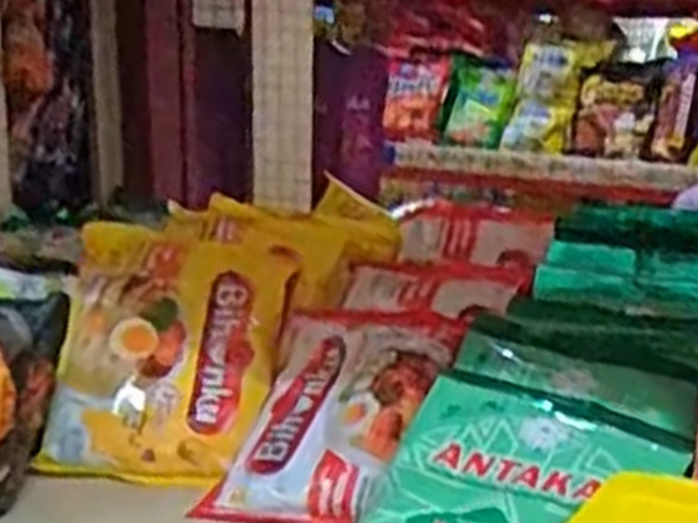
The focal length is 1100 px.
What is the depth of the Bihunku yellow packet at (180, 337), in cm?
56.1
